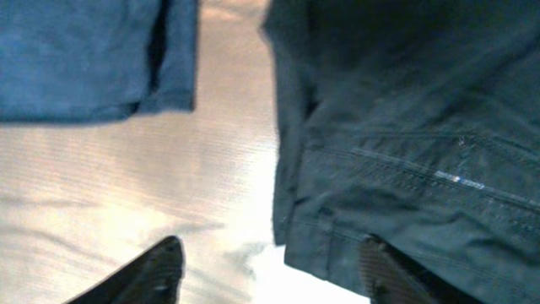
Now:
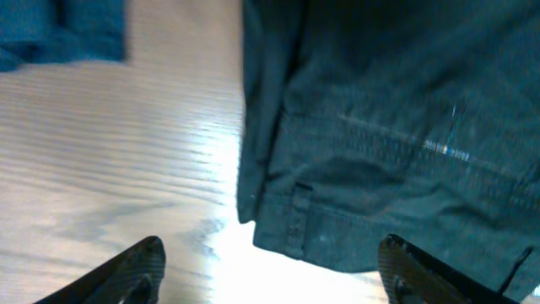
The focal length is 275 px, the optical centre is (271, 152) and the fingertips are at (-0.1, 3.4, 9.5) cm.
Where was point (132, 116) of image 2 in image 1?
[194, 153]
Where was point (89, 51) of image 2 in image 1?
[168, 106]
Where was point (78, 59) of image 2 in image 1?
[161, 112]
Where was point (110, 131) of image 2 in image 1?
[177, 164]
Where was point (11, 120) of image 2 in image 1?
[116, 157]
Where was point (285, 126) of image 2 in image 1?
[308, 158]
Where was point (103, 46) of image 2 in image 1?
[177, 102]
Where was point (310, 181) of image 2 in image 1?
[332, 206]
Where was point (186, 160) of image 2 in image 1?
[232, 188]
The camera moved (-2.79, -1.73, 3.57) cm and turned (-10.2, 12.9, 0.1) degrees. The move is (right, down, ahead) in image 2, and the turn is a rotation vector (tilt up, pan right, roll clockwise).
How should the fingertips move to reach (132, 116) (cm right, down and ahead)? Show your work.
Match in image 1: (194, 153)
Lens distortion: small
Without the rotation = (194, 153) rotated by (10.2, -12.9, -0.1) degrees = (119, 101)
Parallax in y = 101 - 116 = -15 px
Pixels from centre = 101 - 152 = -51 px
Depth = (focal length * move down - pixels from centre * move ahead) / parallax = (275 * (-1.73) - (-51) * 3.57) / (-15) = (-475.75 - (-182.07)) / (-15) = -293.68 / (-15) = 19.6 cm
Right of the camera = (x - centre x) * depth / focal length = (132 - 271) * 19.6 / 275 = -9.9 cm
Down from the camera = (y - centre y) * depth / focal length = (116 - 152) * 19.6 / 275 = -2.6 cm
From the fingertips = (right, down, depth) - fingertips = (-9.9, -2.6, 19.6) - (-0.1, 3.4, 9.5) = (-9.8, -6.0, 10.1) cm
If I closed now, would that point be between the fingertips? no
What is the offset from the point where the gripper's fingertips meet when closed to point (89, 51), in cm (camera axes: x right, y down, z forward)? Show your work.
Match in image 1: (168, 106)
Lens distortion: small
Without the rotation = (168, 106) rotated by (10.2, -12.9, -0.1) degrees = (81, 44)
Parallax in x = 81 - 89 = -8 px, too small to triangulate
Depth by eye ~ 16.2 cm
Right of the camera ~ -10.9 cm
Down from the camera ~ -6.0 cm
From the fingertips = (right, down, depth) - fingertips = (-10.9, -6.0, 16.2) - (-0.1, 3.4, 9.5) = (-10.8, -9.4, 6.7) cm
If I closed now, would that point be between the fingertips? no
